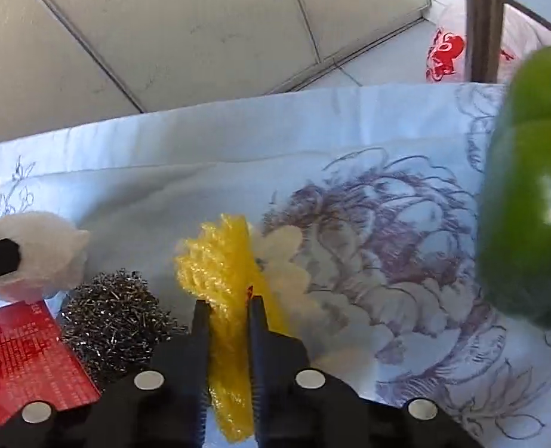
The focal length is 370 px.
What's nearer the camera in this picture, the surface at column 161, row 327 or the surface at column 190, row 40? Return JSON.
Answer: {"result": "surface at column 161, row 327"}
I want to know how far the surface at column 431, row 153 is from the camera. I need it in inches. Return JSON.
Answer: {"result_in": 6.0}
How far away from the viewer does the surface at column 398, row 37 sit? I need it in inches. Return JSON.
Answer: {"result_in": 33.3}
